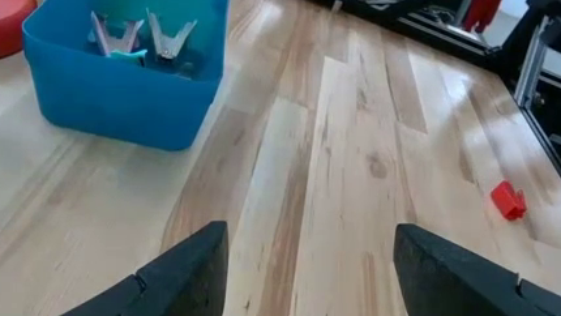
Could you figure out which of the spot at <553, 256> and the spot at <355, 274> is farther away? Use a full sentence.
Between the spot at <355, 274> and the spot at <553, 256>, the one that lies farther from the camera is the spot at <553, 256>.
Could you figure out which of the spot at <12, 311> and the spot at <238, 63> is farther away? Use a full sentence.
Between the spot at <238, 63> and the spot at <12, 311>, the one that lies farther from the camera is the spot at <238, 63>.
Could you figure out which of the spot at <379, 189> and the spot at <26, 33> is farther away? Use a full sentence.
Between the spot at <26, 33> and the spot at <379, 189>, the one that lies farther from the camera is the spot at <379, 189>.
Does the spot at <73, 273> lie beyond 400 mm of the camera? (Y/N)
N.
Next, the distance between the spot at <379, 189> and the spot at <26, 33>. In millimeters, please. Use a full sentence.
The distance separating the spot at <379, 189> and the spot at <26, 33> is roughly 285 mm.
